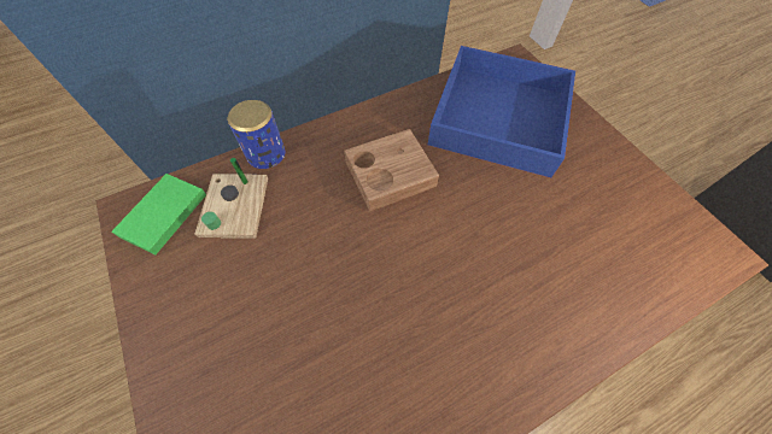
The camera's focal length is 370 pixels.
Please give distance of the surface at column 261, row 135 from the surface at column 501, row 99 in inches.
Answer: About 20.0 inches
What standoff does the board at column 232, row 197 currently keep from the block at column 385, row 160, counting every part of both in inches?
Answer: About 5.9 inches
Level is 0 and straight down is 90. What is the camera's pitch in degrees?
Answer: About 60°
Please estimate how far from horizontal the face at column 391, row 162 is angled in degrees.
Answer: About 0°
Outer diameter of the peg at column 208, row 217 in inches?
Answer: About 0.9 inches
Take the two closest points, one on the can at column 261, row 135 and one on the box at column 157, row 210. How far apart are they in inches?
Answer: About 3.8 inches
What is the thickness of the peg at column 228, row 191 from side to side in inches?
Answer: About 1.1 inches
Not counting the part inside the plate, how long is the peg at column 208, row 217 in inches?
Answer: About 0.8 inches
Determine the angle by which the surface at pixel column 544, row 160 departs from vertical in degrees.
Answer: About 1°
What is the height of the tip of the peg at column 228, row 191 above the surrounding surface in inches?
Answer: About 0.4 inches
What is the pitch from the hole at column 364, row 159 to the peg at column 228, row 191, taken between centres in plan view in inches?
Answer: About 9.7 inches
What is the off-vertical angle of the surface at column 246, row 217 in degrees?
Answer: About 90°
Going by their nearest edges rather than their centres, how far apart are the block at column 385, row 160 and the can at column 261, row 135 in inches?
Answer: About 4.7 inches
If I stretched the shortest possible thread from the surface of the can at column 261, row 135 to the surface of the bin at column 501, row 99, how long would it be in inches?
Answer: About 11.1 inches
